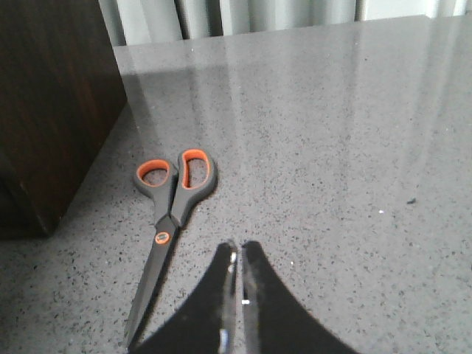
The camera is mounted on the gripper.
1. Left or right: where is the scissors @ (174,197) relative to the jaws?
left
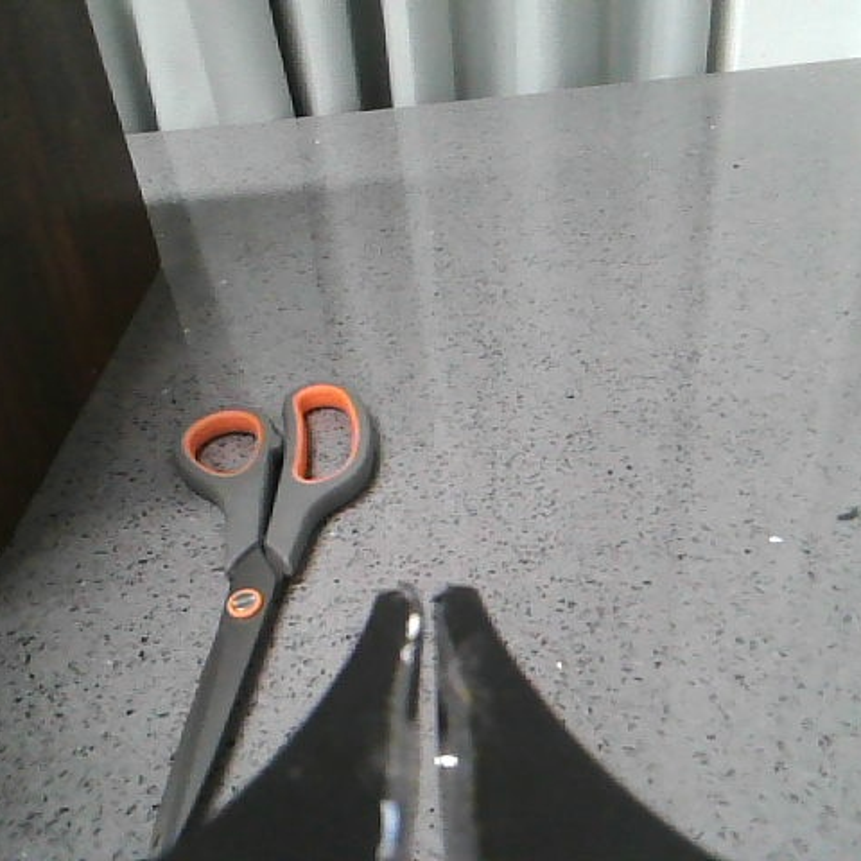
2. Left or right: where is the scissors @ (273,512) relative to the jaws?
left
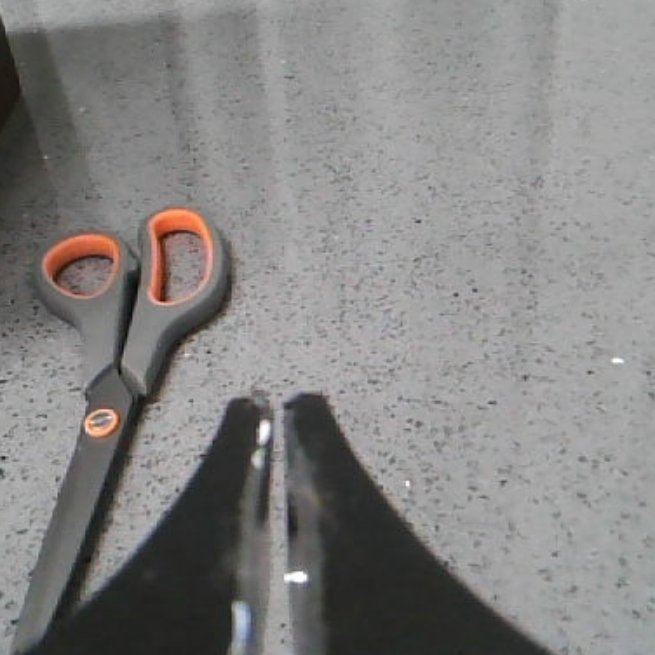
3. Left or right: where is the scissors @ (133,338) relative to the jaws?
left
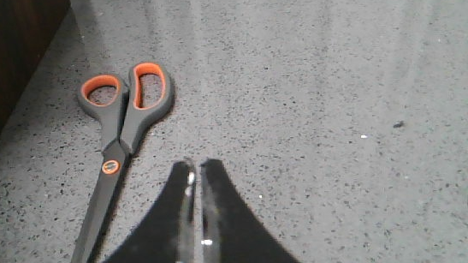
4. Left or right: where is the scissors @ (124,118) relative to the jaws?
left
